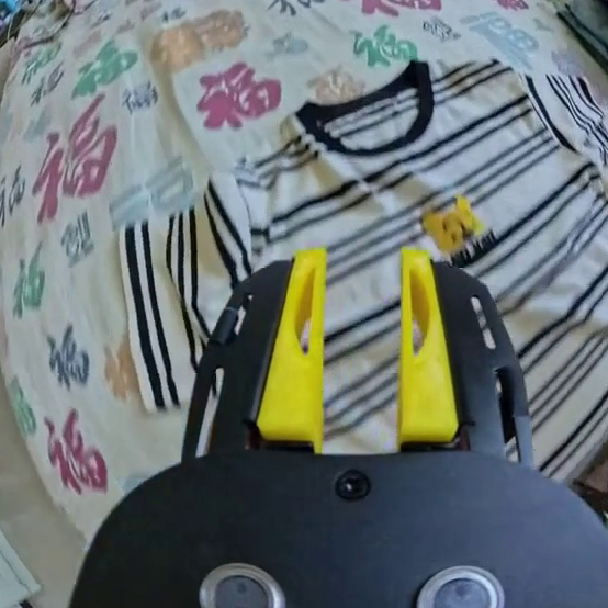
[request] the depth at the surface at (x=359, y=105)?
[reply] 34.8 cm
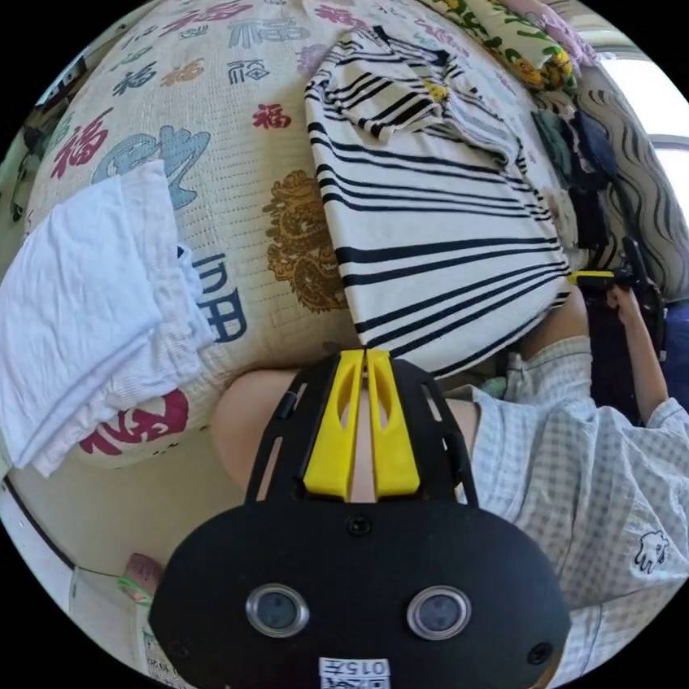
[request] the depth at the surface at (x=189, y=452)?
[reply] 26.6 cm
